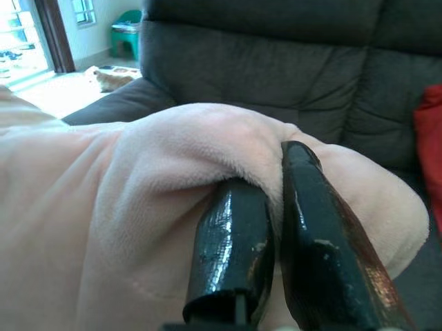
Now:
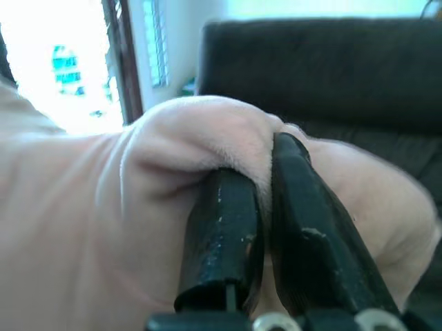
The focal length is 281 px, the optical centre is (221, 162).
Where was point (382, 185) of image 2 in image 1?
moved
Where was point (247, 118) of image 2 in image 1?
on the gripper
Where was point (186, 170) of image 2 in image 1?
moved
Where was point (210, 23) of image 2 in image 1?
out of view
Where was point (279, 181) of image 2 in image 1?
on the gripper
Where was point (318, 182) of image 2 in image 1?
on the gripper
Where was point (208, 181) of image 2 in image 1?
on the gripper
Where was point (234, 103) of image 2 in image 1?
on the gripper
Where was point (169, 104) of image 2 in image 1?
on the gripper
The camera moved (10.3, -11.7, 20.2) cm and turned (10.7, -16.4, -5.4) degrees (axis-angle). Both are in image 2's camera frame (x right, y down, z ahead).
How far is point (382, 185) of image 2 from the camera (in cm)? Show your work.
Match in image 1: it moved, so can't triangulate
Depth by eye ≈ 8.2 cm
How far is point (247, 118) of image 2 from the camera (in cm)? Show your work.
Match in image 1: it moves with the camera, so can't triangulate
Depth by eye ≈ 7.9 cm
